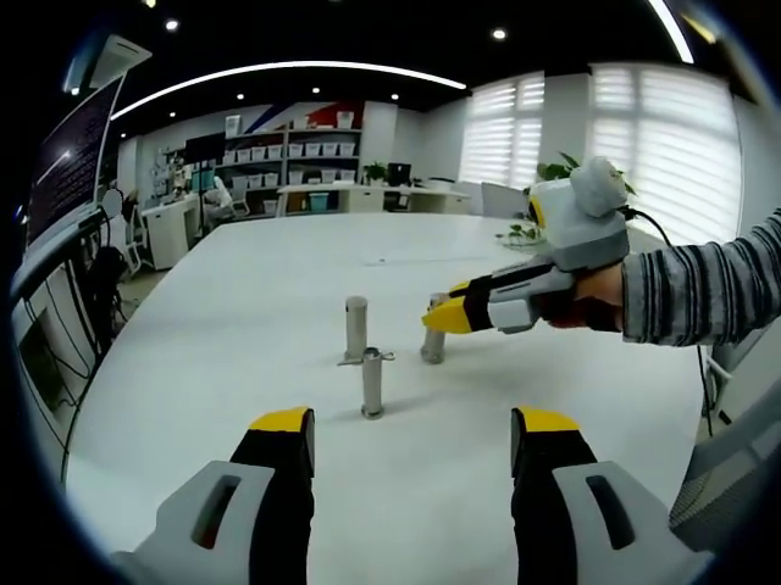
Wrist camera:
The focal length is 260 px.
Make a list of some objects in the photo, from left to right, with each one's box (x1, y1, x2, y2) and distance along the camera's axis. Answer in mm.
1. white storage bin: [251, 146, 266, 161], 3850 mm
2. white office desk: [277, 184, 470, 217], 2744 mm
3. white storage bin: [288, 144, 304, 158], 4115 mm
4. white storage bin: [305, 143, 321, 157], 4228 mm
5. white storage bin: [337, 111, 354, 129], 4219 mm
6. white storage bin: [339, 143, 355, 157], 4464 mm
7. white window blind: [459, 73, 544, 188], 3022 mm

